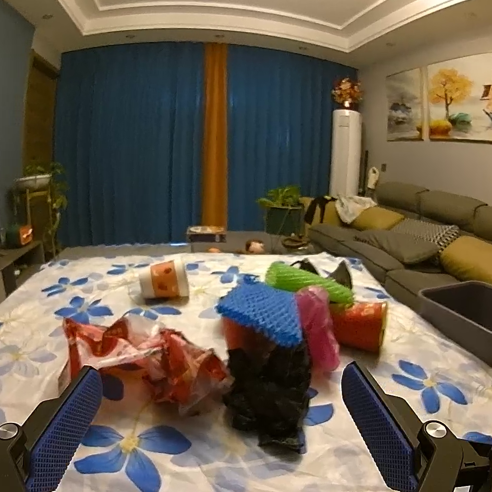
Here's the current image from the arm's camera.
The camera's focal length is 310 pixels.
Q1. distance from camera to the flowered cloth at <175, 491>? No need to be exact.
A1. 8 inches

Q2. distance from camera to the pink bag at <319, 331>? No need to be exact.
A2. 13 inches

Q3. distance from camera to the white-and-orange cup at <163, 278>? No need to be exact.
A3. 20 inches

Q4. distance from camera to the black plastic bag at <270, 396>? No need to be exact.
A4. 10 inches

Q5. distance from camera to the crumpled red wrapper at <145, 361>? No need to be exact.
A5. 11 inches

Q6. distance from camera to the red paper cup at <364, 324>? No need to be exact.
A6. 14 inches

